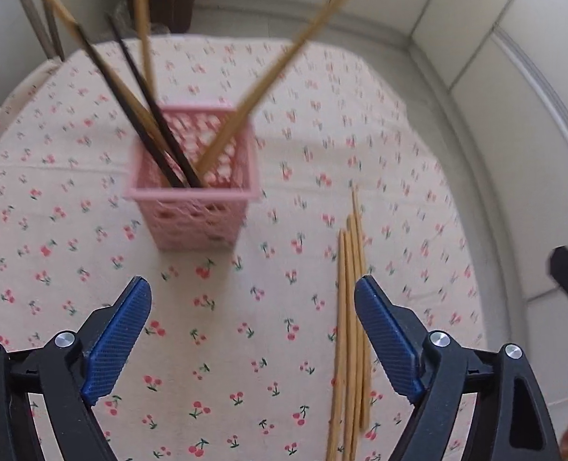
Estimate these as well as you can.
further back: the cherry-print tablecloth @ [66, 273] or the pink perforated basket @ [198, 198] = cherry-print tablecloth
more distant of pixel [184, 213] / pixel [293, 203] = pixel [293, 203]
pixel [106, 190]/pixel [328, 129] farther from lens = pixel [328, 129]
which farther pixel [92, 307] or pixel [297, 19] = pixel [297, 19]
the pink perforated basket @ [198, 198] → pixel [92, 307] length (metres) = 0.145
